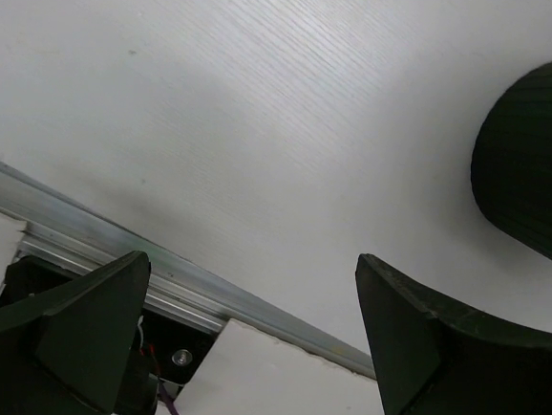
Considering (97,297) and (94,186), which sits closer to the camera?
(97,297)

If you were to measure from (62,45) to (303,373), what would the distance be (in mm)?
391

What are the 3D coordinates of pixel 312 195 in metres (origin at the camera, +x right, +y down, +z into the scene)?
(0.035, -0.011, 0.360)

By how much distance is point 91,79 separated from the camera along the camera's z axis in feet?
0.966

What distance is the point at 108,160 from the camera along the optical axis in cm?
31.5

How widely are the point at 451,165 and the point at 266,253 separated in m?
0.202

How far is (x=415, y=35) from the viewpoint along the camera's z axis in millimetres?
332

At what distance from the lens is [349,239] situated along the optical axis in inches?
15.02

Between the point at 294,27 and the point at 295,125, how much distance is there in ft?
0.260

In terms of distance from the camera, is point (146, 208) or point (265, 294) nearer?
point (146, 208)

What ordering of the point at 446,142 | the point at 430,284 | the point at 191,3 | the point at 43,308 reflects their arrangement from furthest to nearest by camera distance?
the point at 430,284, the point at 446,142, the point at 191,3, the point at 43,308

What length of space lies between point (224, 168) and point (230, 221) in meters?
0.050

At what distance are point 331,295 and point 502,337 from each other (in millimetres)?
339

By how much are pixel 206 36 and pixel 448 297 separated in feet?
0.914

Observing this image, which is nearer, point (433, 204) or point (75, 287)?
point (75, 287)

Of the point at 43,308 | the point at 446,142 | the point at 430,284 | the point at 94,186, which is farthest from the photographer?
the point at 430,284

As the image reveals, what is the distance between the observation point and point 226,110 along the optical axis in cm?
32.1

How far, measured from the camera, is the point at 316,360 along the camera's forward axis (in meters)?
0.416

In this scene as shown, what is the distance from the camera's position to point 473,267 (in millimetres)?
421

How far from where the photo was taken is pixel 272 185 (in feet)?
1.146

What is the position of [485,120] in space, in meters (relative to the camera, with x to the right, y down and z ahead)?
(0.202, -0.083, 0.367)

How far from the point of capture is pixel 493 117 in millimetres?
359

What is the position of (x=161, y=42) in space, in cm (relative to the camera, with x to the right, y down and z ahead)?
(-9.0, -13.0, 29.6)
